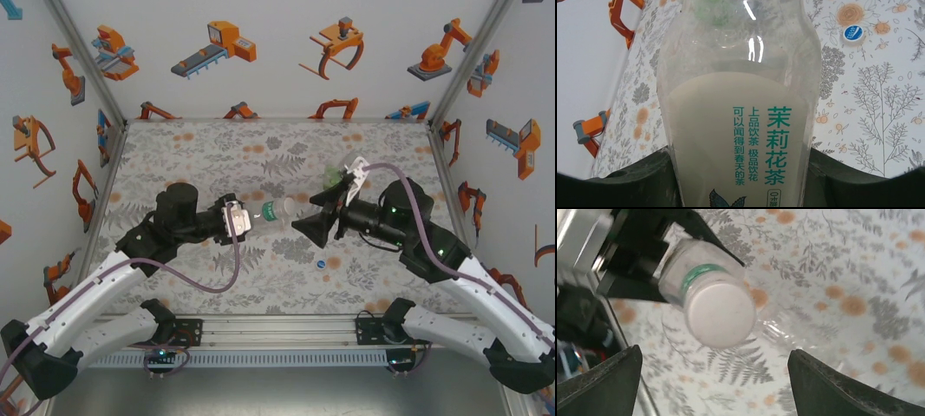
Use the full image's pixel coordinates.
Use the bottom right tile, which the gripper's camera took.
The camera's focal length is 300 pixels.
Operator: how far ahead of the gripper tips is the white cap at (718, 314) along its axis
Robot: Around 25 millimeters to go.
